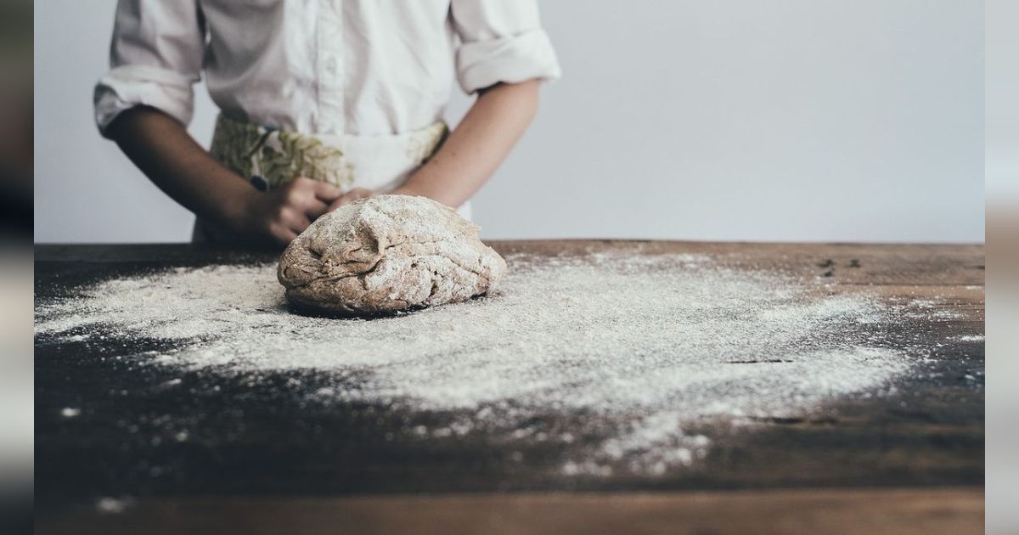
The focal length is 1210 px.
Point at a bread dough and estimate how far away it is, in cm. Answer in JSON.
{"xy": [387, 258], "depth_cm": 132.2}
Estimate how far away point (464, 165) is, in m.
1.77
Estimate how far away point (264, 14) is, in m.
1.79
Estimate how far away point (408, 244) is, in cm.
134.9
